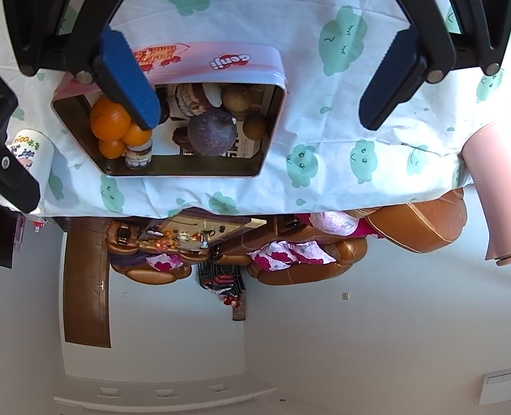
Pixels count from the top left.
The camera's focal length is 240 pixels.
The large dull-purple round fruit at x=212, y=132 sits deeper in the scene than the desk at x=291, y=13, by 0.072 metres.
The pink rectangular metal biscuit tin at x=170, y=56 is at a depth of 0.148 metres.
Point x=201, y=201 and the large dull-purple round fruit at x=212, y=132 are 0.143 metres apart.
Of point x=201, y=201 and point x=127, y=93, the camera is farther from point x=201, y=201.
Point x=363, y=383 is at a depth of 2.111 metres.
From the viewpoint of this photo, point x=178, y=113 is 0.236 metres away.
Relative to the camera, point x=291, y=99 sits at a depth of 0.221 metres.
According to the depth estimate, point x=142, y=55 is 0.147 metres from the camera.
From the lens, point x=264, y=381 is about 3.606 metres away.
